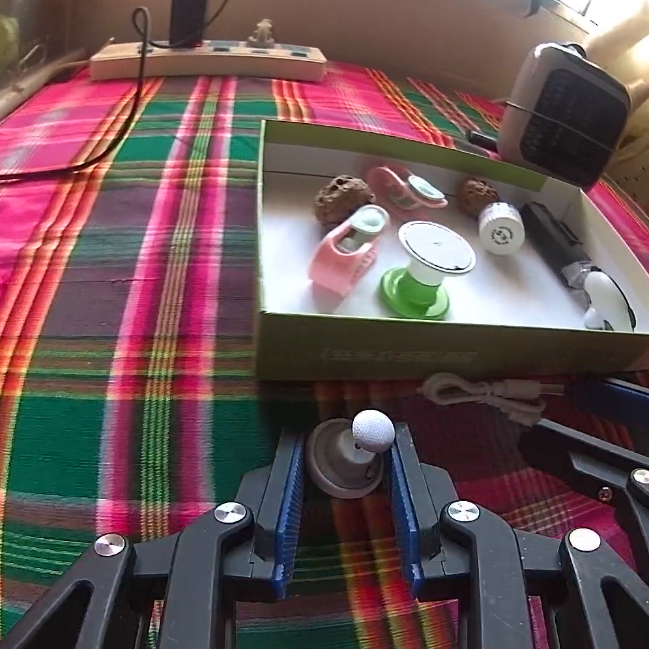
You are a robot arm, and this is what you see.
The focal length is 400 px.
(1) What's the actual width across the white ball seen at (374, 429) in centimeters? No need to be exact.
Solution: about 1cm
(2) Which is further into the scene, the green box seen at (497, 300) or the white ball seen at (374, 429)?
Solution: the green box
